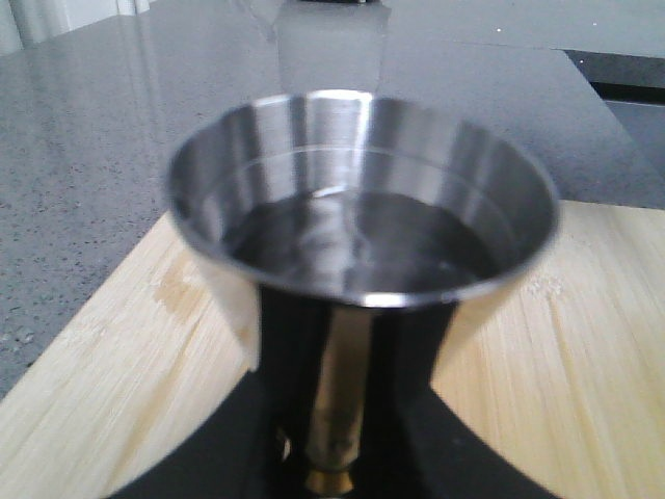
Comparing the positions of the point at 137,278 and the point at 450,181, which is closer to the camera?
the point at 450,181

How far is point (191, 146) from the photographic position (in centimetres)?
6.7

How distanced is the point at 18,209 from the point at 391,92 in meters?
0.341

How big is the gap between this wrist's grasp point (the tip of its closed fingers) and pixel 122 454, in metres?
0.080

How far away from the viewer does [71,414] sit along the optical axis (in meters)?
0.164

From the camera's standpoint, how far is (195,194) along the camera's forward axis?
0.220 ft

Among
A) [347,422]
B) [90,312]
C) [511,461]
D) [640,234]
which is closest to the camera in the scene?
[347,422]

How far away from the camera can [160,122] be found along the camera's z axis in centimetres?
41.8

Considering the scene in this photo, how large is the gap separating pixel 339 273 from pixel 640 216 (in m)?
0.256

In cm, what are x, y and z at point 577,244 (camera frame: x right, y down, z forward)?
(12.2, 0.8, 25.7)

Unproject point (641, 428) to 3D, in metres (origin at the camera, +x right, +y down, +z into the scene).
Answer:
(0.100, 0.065, 0.168)

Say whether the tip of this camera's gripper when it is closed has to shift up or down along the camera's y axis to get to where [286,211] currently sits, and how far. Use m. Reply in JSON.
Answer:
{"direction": "up", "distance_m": 0.036}

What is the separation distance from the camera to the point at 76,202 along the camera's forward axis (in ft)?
1.013

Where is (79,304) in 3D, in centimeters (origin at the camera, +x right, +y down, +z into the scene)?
(-11.5, 3.4, 23.4)

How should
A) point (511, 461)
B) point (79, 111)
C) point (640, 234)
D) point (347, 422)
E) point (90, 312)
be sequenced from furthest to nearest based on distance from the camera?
point (79, 111)
point (640, 234)
point (90, 312)
point (511, 461)
point (347, 422)

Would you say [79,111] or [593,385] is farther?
[79,111]

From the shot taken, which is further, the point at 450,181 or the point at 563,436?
the point at 563,436

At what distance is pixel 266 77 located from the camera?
0.532 meters

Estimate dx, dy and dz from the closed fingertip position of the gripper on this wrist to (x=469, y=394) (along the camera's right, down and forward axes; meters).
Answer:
(0.047, 0.024, 0.060)

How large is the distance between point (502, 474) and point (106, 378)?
0.149 metres

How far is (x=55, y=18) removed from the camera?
2.084 feet

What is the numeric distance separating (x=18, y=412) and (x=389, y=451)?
0.472 feet

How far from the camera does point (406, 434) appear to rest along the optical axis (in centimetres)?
7.5

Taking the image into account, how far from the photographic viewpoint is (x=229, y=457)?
69mm

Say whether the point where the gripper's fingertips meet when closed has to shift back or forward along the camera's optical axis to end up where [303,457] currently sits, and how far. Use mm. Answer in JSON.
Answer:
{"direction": "back", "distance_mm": 28}

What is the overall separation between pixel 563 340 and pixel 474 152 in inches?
5.91

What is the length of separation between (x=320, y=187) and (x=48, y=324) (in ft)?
0.616
